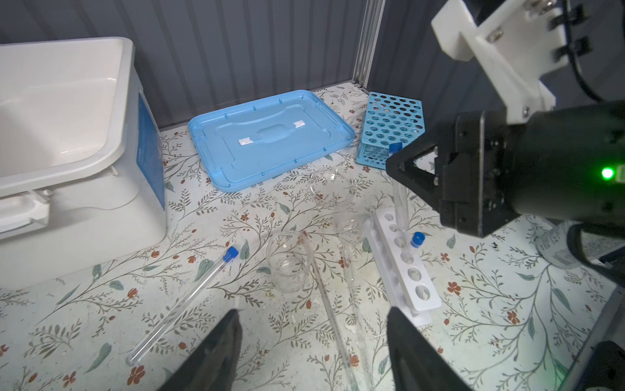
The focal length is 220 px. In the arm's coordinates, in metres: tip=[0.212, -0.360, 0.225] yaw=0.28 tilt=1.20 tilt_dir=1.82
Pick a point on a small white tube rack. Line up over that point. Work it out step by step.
Small white tube rack: pixel (430, 302)
Going straight down, the gripper lands at: (299, 375)
Gap right in the image: about 0.154 m
Gap up in the image: about 0.060 m
Image right, in the arm's axes = (cos(yaw), sin(yaw)) = (cos(0.28), sin(0.28)) = (0.961, 0.276)
Image up, in the arm's axes = (-sin(yaw), cos(yaw)) = (-0.276, 0.961)
Move = gap right * image right + gap up * image up = 0.154 * (0.961, 0.276) + 0.060 * (-0.276, 0.961) = (0.131, 0.100) m
Target = tip + move = (0.212, -0.360) + (0.131, 0.100) = (0.343, -0.260) m
Length of the move = sqrt(0.131^2 + 0.100^2) = 0.165 m
Lined up already (within 0.02 m)? 0.165 >= 0.02, so no
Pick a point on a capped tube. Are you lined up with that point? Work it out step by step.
Capped tube: pixel (418, 239)
Going straight down, the gripper lands at: (299, 375)
Gap right in the image: about 0.141 m
Gap up in the image: about 0.114 m
Image right, in the arm's axes = (cos(yaw), sin(yaw)) = (cos(0.28), sin(0.28)) = (0.961, 0.276)
Image up, in the arm's axes = (-sin(yaw), cos(yaw)) = (-0.276, 0.961)
Move = gap right * image right + gap up * image up = 0.141 * (0.961, 0.276) + 0.114 * (-0.276, 0.961) = (0.104, 0.148) m
Target = tip + move = (0.212, -0.360) + (0.104, 0.148) = (0.316, -0.212) m
Length of the move = sqrt(0.104^2 + 0.148^2) = 0.181 m
Lined up (within 0.02 m)? 0.181 >= 0.02, so no
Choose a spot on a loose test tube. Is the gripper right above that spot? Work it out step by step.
Loose test tube: pixel (184, 305)
Going straight down, the gripper lands at: (299, 375)
Gap right in the image: about -0.151 m
Gap up in the image: about 0.068 m
Image right, in the arm's axes = (cos(yaw), sin(yaw)) = (cos(0.28), sin(0.28)) = (0.961, 0.276)
Image up, in the arm's axes = (-sin(yaw), cos(yaw)) = (-0.276, 0.961)
Move = gap right * image right + gap up * image up = -0.151 * (0.961, 0.276) + 0.068 * (-0.276, 0.961) = (-0.164, 0.024) m
Target = tip + move = (0.212, -0.360) + (-0.164, 0.024) = (0.048, -0.336) m
Length of the move = sqrt((-0.164)^2 + 0.024^2) = 0.166 m
Lined up (within 0.02 m)? 0.166 >= 0.02, so no
